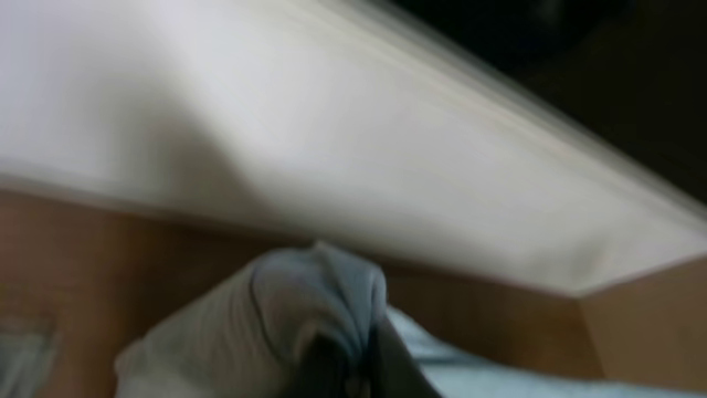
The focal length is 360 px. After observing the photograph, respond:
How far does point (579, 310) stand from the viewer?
100.6 centimetres

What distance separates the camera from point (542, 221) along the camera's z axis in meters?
0.633

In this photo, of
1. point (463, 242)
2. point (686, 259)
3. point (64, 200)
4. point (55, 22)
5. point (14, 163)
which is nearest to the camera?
point (55, 22)

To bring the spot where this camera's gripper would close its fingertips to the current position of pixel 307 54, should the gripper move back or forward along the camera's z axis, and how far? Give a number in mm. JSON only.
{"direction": "forward", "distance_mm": 235}

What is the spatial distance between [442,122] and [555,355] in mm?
732

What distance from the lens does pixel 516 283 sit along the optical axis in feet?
2.950

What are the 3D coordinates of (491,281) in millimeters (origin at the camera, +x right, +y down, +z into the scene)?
(320, 194, 853)

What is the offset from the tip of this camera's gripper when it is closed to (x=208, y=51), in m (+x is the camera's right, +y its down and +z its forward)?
(-0.133, -0.167, 0.225)

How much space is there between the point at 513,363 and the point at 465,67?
65.2 centimetres

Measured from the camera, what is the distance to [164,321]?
451 millimetres

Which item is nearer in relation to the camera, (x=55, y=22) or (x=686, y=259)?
(x=55, y=22)

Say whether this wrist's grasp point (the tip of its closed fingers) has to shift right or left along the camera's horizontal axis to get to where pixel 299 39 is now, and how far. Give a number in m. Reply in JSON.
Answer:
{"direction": "left", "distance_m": 0.050}

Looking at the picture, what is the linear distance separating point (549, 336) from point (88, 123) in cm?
99.2

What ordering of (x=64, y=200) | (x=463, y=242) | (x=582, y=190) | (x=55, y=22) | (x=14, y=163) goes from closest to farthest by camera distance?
(x=55, y=22) < (x=14, y=163) < (x=64, y=200) < (x=582, y=190) < (x=463, y=242)

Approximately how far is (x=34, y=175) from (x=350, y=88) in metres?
0.411

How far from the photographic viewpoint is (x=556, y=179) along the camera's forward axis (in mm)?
529

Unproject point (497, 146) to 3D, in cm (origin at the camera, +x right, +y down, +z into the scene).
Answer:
(18.0, -6.8, 45.7)

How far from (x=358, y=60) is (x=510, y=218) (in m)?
0.413

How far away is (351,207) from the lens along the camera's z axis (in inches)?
21.59

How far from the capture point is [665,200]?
628mm

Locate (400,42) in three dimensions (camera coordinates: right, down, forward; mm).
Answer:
(40, -145, 330)

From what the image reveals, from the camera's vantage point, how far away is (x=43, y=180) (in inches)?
17.75

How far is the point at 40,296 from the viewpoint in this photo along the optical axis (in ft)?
1.304

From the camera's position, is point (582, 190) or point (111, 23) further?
point (582, 190)

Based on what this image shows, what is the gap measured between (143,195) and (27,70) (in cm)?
19.8

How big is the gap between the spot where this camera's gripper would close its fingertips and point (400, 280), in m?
0.622

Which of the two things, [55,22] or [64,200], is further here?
[64,200]
